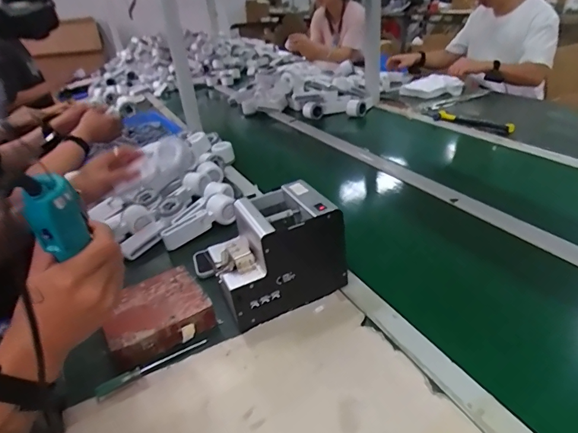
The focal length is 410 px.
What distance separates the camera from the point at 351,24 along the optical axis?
2047mm

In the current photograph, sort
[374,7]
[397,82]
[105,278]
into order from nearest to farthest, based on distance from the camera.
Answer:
[105,278], [374,7], [397,82]

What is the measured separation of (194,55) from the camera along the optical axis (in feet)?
6.551

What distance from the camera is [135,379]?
534mm

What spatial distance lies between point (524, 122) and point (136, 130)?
1472mm

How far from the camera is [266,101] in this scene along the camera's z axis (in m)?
1.528

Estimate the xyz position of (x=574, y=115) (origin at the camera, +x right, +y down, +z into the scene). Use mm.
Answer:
(1073, -379, 1553)

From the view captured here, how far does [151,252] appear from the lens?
2.596 ft

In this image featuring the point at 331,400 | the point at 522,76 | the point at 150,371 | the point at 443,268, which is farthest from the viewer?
the point at 522,76

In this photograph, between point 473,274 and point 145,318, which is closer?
point 145,318

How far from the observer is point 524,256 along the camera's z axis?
79.4cm

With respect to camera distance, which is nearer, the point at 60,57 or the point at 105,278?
the point at 105,278

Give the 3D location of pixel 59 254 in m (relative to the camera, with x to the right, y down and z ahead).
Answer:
(-0.202, 0.034, 0.363)

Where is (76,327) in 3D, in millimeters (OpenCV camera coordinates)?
(-196, 103, 382)

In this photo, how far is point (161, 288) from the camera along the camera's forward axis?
62.8cm

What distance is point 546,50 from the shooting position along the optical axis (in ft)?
4.728

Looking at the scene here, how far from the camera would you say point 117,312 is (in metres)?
0.598

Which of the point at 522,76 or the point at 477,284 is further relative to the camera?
the point at 522,76

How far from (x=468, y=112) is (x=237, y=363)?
4.091 feet

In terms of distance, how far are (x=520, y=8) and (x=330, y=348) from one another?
148.2 cm

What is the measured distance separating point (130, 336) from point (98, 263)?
0.662 feet

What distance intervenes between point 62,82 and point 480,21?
1.864 metres

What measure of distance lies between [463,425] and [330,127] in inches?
44.80
